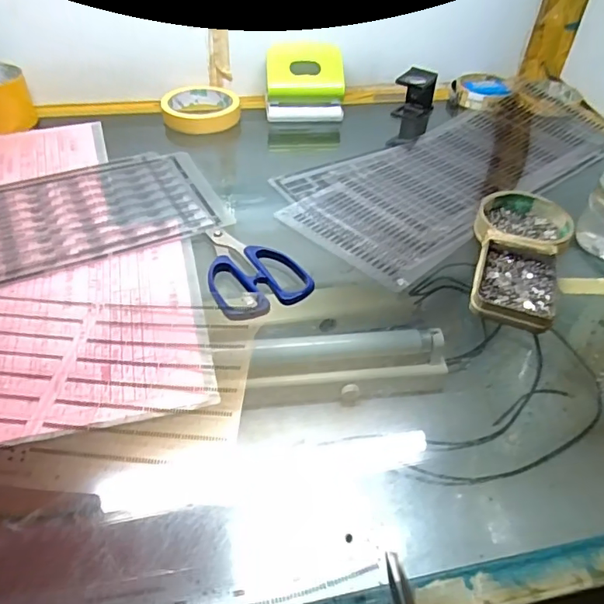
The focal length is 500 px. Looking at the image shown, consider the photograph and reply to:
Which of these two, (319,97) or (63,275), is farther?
(319,97)

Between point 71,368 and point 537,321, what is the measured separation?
13.30 inches

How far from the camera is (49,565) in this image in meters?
0.254

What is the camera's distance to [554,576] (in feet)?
0.866

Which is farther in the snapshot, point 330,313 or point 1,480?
point 330,313

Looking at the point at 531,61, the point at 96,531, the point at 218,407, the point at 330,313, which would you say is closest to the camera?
the point at 96,531

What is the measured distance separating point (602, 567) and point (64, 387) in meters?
0.334

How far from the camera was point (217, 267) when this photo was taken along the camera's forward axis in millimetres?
417

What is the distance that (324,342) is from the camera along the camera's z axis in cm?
52.8

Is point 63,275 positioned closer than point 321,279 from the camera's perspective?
Yes

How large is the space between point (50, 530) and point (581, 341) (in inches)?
23.25

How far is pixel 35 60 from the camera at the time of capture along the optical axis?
602mm

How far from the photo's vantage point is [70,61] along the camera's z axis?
2.025 ft

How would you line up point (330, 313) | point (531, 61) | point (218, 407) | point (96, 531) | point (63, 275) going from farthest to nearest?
point (531, 61), point (330, 313), point (63, 275), point (218, 407), point (96, 531)

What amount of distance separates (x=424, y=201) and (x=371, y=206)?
0.058 metres

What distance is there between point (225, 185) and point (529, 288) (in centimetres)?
50.8

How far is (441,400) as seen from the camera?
0.548 m

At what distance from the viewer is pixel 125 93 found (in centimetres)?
65.8

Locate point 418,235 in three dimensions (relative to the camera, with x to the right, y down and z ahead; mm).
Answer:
(109, -62, 471)

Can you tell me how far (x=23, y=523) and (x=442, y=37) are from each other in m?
0.772

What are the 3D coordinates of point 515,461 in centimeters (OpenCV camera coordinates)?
(21.0, 15.7, 49.3)

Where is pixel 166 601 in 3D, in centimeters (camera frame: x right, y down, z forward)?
(-6.6, 14.6, 24.3)

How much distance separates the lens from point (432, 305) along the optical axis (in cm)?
63.4
